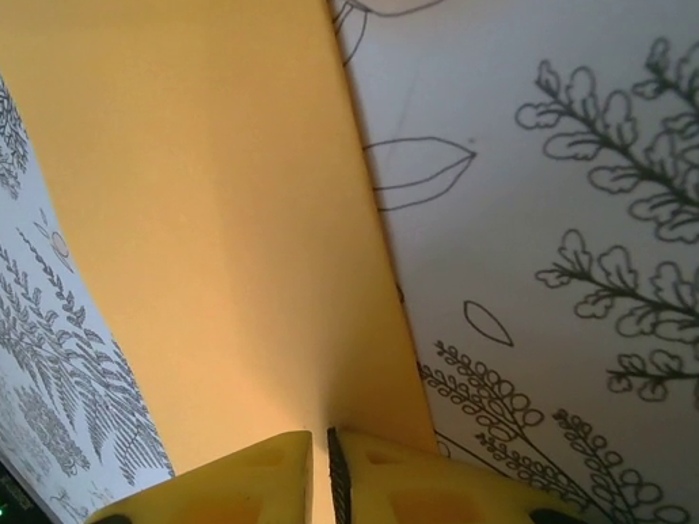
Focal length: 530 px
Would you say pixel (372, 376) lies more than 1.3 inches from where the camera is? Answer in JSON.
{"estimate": true}
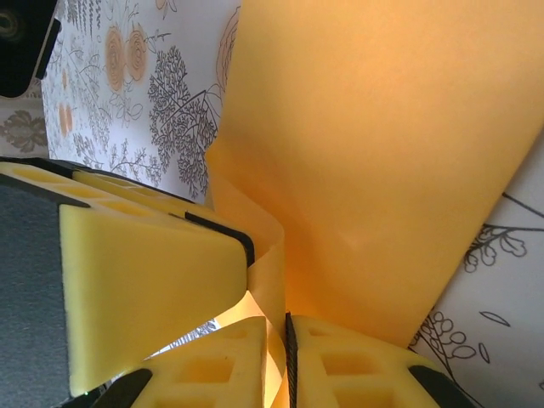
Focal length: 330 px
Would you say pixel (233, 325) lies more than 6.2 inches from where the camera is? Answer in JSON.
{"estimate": false}
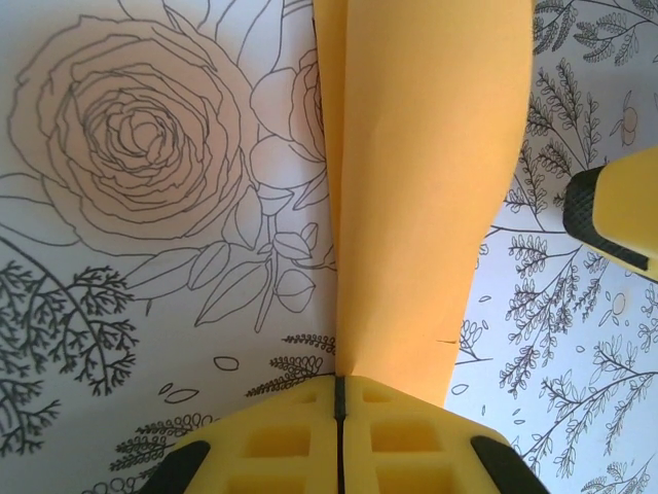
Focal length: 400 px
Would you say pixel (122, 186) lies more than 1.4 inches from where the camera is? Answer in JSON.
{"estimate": true}
